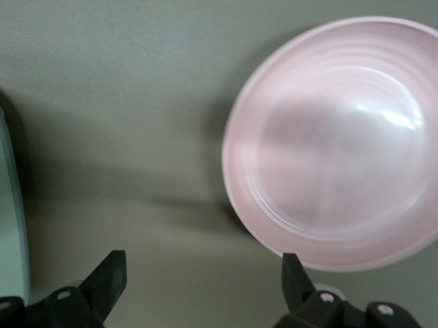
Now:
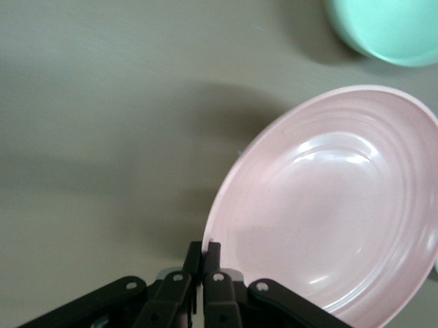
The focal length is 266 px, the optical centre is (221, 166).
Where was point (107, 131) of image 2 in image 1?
[308, 143]
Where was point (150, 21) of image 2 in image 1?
[387, 9]
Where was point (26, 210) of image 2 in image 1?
[200, 228]
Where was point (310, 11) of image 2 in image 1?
out of view
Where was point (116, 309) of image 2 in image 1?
on the gripper
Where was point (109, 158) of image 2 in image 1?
[304, 173]
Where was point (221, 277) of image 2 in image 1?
on the gripper
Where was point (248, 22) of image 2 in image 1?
out of view
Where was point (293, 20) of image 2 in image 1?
out of view
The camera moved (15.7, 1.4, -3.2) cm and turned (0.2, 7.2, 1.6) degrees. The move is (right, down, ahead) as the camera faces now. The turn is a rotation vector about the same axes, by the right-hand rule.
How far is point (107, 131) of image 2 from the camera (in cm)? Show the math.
Match in image 1: (308, 143)
Lens distortion: small
With the camera's turn undone = (308, 143) rotated by (-0.2, -7.2, -1.6) degrees = (272, 143)
Shift in x = 272 − 107 = 165 px
Pixels from centre = 272 − 221 = 51 px
Depth = (focal length × move right − pixels from centre × move ahead) ÷ shift = (266 × 15.7 − 51 × (-3.2)) ÷ 165 = (4176.2 − (-163.2)) ÷ 165 = 4339.4 ÷ 165 = 26.3 cm
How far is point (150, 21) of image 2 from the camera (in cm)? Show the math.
Match in image 1: (387, 9)
Lens distortion: small
With the camera's turn undone = (387, 9) rotated by (-0.2, -7.2, -1.6) degrees = (339, 17)
Shift in x = 339 − 150 = 189 px
Pixels from centre = 339 − 221 = 118 px
Depth = (focal length × move right − pixels from centre × move ahead) ÷ shift = (266 × 15.7 − 118 × (-3.2)) ÷ 189 = (4176.2 − (-377.6)) ÷ 189 = 4553.8 ÷ 189 = 24.1 cm
